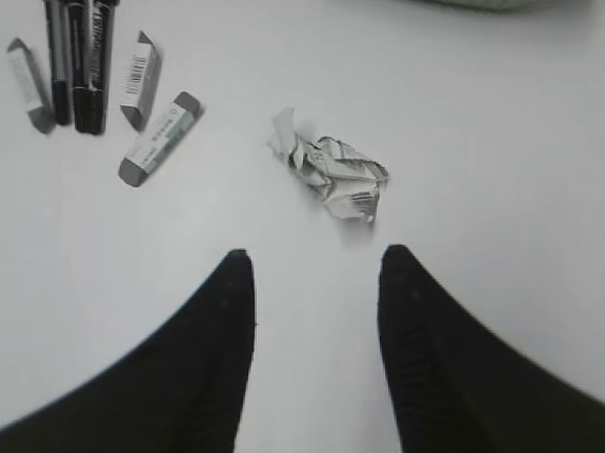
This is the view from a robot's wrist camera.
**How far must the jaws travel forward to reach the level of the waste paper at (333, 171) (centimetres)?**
17.7

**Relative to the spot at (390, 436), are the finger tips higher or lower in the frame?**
higher

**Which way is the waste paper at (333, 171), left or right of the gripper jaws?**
right

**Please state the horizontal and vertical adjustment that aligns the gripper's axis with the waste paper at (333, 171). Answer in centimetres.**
right: 1.1 and down: 4.7

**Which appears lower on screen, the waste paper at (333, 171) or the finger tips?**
the finger tips

